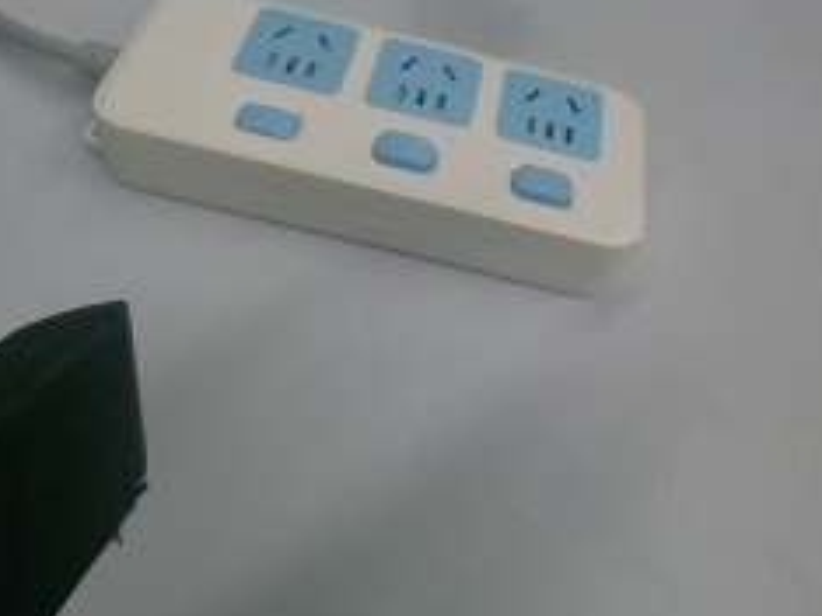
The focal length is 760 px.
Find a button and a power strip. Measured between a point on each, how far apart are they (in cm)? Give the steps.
Button: pixel (264, 120), depth ≈ 22.2 cm
Power strip: pixel (355, 131), depth ≈ 22.8 cm
Gap across the image ≈ 2.6 cm
Depth gap = 22.8 - 22.2 = 0.6 cm
Straight-line distance = √(gap across the image² + depth gap²) = √(2.6² + 0.6²) = 2.7 cm
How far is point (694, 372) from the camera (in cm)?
23.7
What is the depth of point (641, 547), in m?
0.20
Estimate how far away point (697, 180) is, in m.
0.28
